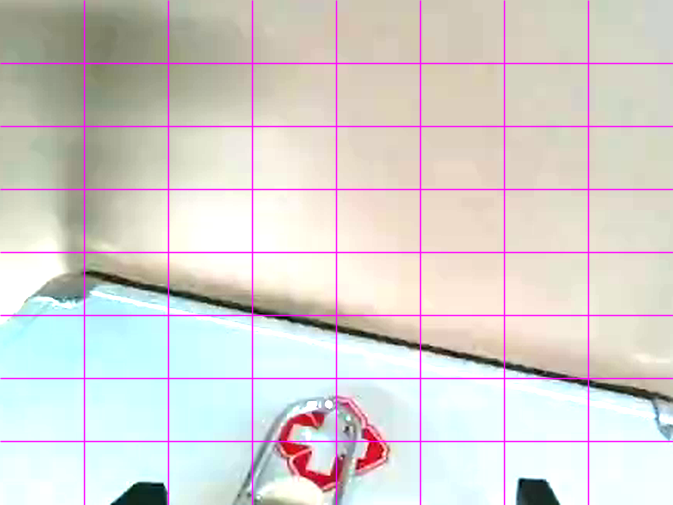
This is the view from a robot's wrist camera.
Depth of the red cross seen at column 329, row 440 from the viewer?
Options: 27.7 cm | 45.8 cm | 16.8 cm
16.8 cm
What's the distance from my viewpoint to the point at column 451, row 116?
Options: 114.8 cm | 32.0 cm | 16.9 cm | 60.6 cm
16.9 cm
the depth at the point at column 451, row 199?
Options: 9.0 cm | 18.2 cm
18.2 cm
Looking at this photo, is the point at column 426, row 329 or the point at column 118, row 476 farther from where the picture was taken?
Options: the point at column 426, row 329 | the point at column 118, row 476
the point at column 426, row 329
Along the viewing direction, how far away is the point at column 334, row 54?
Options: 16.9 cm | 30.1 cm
16.9 cm
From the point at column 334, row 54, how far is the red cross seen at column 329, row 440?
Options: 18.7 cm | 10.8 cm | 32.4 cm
10.8 cm
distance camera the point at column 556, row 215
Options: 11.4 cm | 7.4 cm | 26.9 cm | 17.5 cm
17.5 cm
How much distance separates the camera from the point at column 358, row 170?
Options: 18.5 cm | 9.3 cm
18.5 cm
